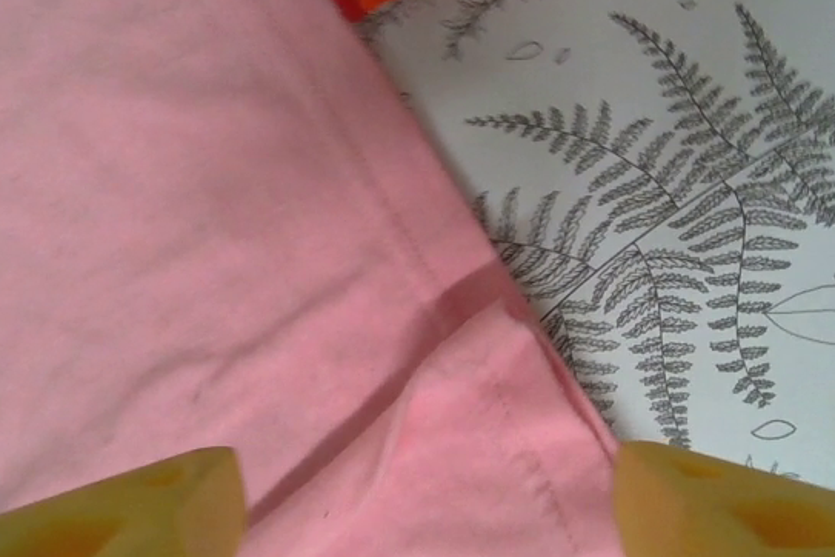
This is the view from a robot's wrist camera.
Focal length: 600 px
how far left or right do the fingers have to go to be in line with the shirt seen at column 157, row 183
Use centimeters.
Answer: 7.7 centimeters to the left, approximately.
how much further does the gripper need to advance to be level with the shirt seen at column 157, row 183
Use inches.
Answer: Something like 3.8 inches.
